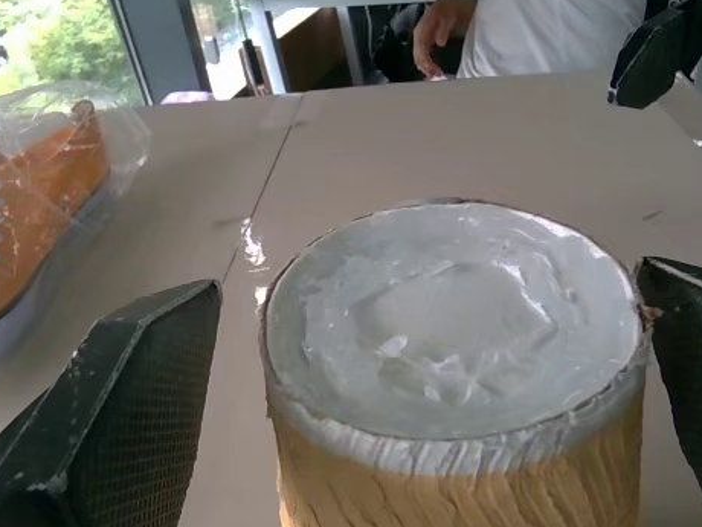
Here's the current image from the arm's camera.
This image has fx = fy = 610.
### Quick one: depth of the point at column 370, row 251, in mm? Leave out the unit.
96

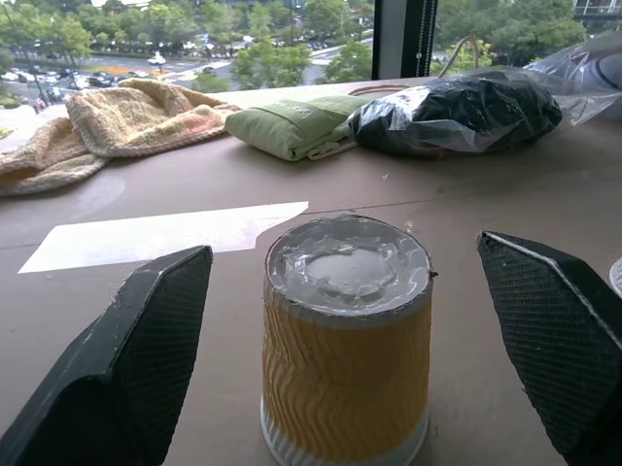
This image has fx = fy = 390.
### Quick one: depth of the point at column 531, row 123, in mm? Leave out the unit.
373

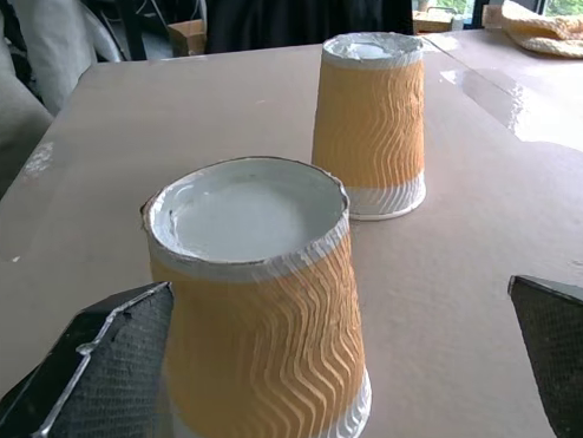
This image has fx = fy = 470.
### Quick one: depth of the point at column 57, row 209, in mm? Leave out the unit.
291

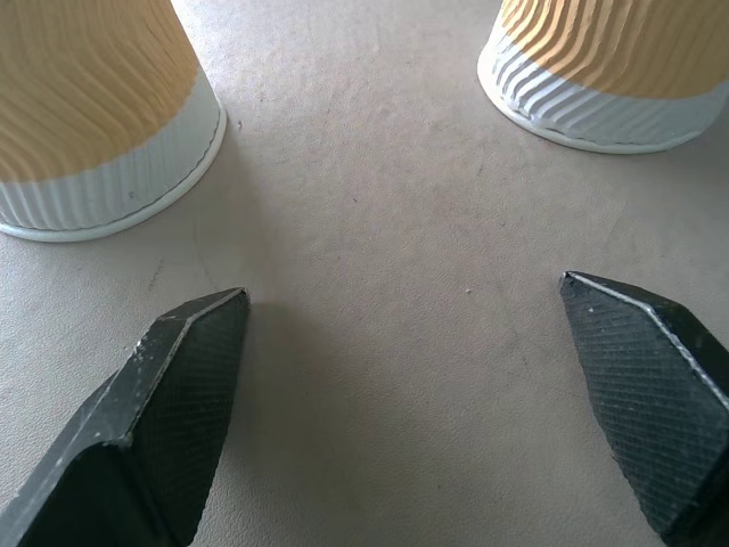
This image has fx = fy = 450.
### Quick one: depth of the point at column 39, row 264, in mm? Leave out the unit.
109

